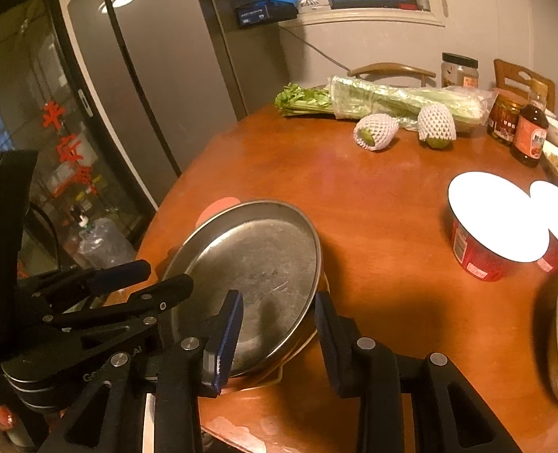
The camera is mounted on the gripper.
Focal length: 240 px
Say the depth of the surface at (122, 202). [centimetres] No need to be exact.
148 cm
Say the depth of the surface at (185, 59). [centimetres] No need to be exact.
72 cm
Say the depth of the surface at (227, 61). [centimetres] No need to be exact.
74 cm
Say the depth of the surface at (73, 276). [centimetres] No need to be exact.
13 cm
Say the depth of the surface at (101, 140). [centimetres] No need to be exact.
120 cm
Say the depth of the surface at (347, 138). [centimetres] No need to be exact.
37 cm
